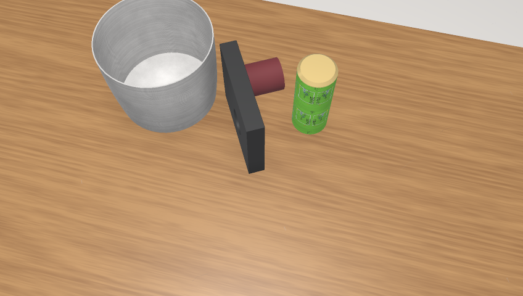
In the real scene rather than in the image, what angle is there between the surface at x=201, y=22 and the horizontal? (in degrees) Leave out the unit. 89
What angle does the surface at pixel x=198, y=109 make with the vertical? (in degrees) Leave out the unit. 5
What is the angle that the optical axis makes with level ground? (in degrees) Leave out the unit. 63
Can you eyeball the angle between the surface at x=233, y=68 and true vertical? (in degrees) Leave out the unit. 90
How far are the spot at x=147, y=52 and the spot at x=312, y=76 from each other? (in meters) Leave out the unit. 0.304
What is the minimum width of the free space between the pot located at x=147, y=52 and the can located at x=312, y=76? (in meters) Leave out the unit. 0.116
